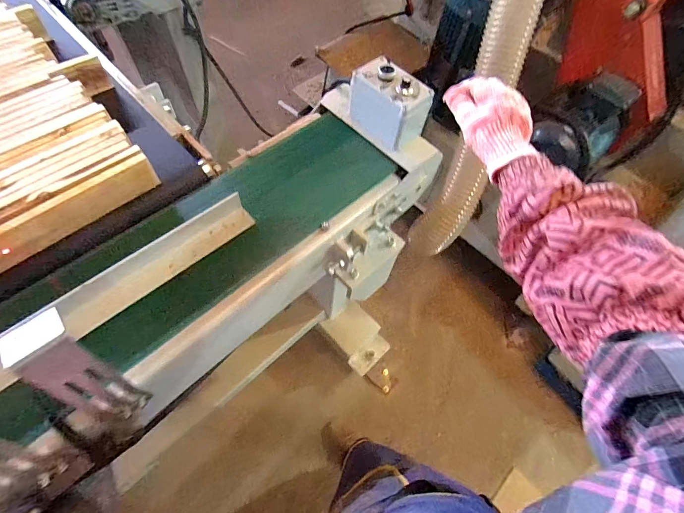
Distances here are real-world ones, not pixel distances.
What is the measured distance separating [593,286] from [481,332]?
1.204m

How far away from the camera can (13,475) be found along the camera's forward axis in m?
0.373

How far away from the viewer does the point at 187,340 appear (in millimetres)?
472

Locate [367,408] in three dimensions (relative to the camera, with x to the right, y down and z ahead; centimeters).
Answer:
(9.0, 54.6, 122.2)

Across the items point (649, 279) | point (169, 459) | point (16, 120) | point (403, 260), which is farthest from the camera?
point (403, 260)

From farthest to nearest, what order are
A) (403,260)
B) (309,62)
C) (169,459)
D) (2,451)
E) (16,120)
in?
(309,62)
(403,260)
(169,459)
(16,120)
(2,451)

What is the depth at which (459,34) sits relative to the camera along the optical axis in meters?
1.043

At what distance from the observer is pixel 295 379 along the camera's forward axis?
121.7 cm

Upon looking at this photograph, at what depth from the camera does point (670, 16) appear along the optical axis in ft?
3.963

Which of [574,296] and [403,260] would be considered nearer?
[574,296]

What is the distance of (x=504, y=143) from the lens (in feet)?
1.287

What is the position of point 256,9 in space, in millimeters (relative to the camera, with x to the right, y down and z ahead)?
(-539, -1553, 2142)

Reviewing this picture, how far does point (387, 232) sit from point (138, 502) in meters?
1.121

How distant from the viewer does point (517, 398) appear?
1250 mm

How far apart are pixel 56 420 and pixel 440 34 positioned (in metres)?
1.352

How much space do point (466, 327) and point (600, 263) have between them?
3.940 feet

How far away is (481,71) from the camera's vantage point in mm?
904

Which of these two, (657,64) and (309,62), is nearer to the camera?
(657,64)

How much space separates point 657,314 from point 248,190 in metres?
0.533

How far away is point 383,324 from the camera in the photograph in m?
1.397

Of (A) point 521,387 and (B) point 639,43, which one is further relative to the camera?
(A) point 521,387

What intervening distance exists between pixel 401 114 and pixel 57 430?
0.621m

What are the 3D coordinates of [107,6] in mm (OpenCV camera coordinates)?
(-580, -620, 846)
